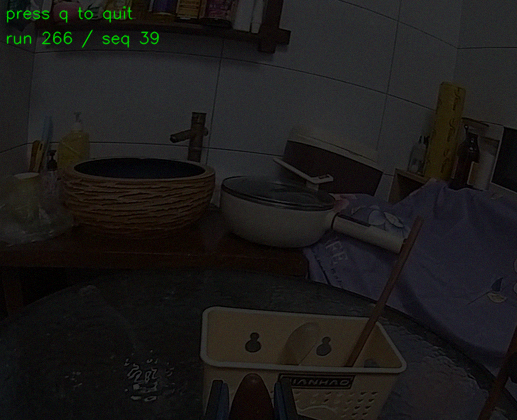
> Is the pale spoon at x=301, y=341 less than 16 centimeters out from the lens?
nope
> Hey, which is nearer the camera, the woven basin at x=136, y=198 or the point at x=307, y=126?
the woven basin at x=136, y=198
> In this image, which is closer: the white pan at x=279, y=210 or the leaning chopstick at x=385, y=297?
the leaning chopstick
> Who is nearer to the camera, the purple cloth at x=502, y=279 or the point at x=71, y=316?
the point at x=71, y=316
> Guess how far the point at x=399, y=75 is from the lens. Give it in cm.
129.5 centimeters
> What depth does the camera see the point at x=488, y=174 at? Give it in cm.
104.4 centimeters
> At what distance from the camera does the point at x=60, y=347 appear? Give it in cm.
42.9 centimeters
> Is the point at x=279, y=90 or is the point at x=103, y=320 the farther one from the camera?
the point at x=279, y=90
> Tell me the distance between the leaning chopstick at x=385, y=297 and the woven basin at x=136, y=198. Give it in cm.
60.5 centimeters
